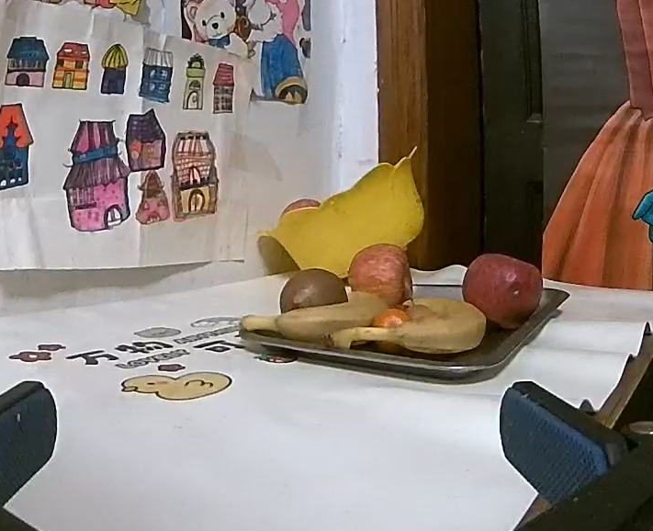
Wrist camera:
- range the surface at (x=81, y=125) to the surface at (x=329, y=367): 36 cm.
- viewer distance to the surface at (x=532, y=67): 110 cm.
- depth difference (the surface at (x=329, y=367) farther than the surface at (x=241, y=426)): 11 cm.
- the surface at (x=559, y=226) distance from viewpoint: 112 cm.
